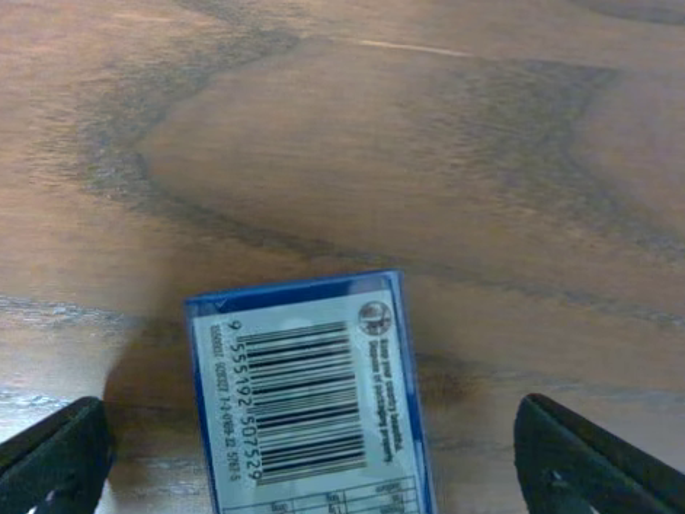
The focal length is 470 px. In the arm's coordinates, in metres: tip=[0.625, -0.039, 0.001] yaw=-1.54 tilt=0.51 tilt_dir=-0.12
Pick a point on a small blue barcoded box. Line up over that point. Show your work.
Small blue barcoded box: at (310, 393)
Spot straight below the gripper: (302, 433)
Error right in the image ≈ 0.000 m
Error up in the image ≈ 0.011 m
Image right, in the arm's axes = (cos(yaw), sin(yaw)) = (cos(-1.54), sin(-1.54)) = (0.031, -1.000)
Image up, in the arm's axes = (-sin(yaw), cos(yaw)) = (1.000, 0.031)
Move = error right * image right + error up * image up = 0.000 * (0.031, -1.000) + 0.011 * (1.000, 0.031) = (0.011, 0.000) m
New position = tip + move = (0.625, -0.039) + (0.011, 0.000) = (0.636, -0.039) m
Distance to move = sqrt(0.011^2 + 0.000^2) = 0.011 m
Already lined up (within 0.02 m)? 0.011 < 0.02, so yes
